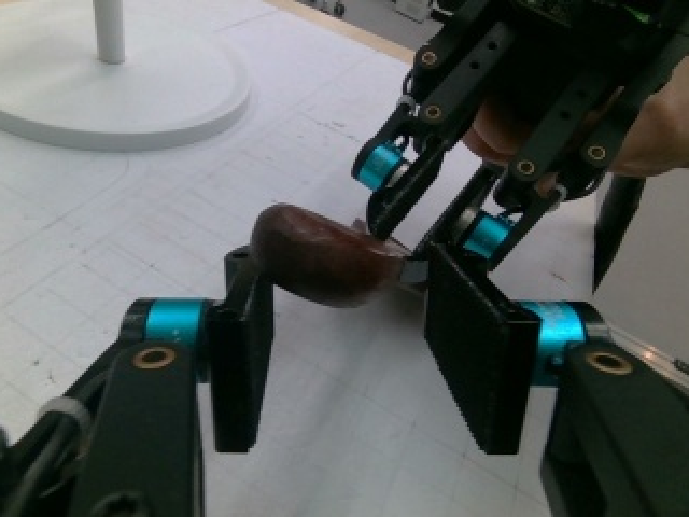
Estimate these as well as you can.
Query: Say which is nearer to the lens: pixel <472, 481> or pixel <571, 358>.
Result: pixel <571, 358>
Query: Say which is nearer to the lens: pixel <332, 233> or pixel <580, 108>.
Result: pixel <332, 233>
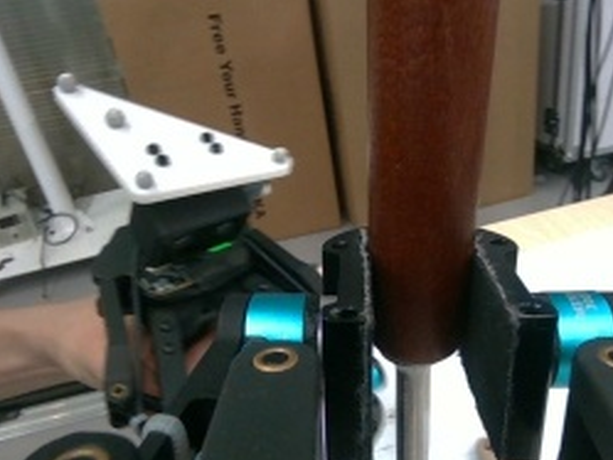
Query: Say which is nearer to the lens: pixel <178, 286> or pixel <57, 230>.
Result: pixel <178, 286>
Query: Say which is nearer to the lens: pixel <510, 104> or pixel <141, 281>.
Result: pixel <141, 281>
